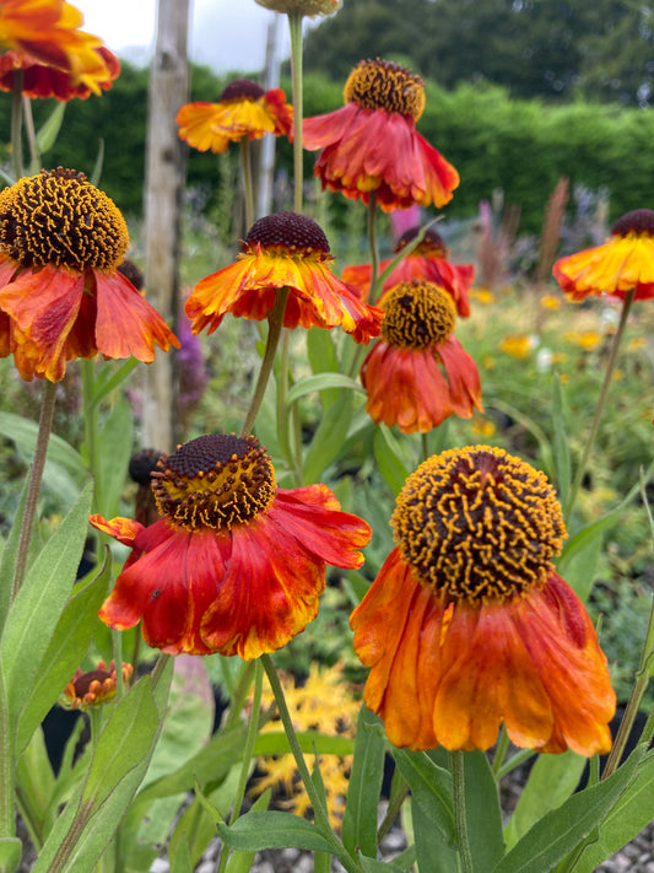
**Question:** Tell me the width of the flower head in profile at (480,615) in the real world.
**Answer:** 37 mm.

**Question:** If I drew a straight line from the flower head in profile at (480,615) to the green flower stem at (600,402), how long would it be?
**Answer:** 83 mm.

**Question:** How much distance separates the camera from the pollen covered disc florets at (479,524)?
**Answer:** 121 mm.

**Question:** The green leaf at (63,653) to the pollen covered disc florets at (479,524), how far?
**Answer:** 75 mm.

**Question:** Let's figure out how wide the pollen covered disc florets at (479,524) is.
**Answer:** 21 mm.

